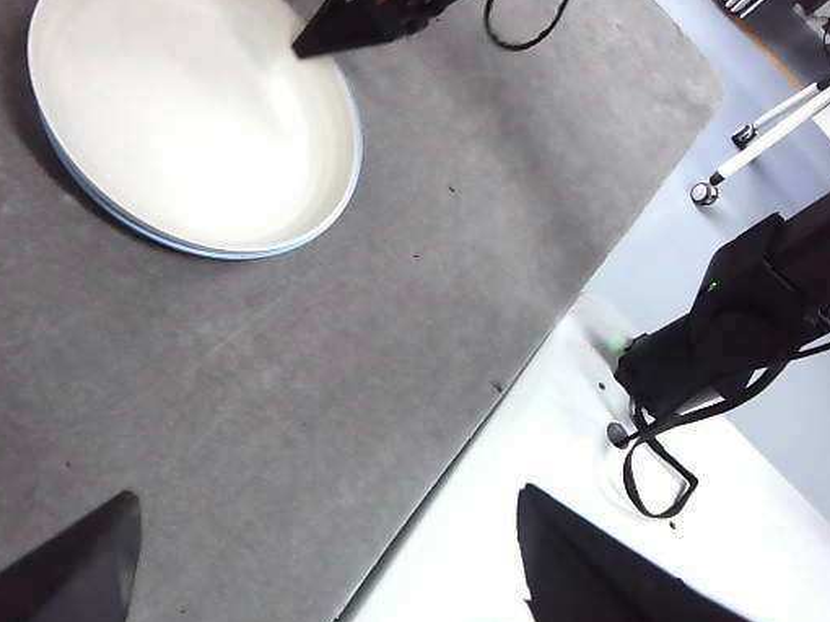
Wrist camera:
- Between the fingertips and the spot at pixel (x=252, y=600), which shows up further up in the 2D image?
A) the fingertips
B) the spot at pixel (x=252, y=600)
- A) the fingertips
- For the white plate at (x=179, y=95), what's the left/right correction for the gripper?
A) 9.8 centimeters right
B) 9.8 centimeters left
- B) 9.8 centimeters left
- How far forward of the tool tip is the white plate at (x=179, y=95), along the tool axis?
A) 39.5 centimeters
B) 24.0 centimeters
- A) 39.5 centimeters
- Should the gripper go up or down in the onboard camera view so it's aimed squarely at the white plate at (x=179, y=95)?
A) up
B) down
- A) up
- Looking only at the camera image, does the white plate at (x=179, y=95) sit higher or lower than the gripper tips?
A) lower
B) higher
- B) higher
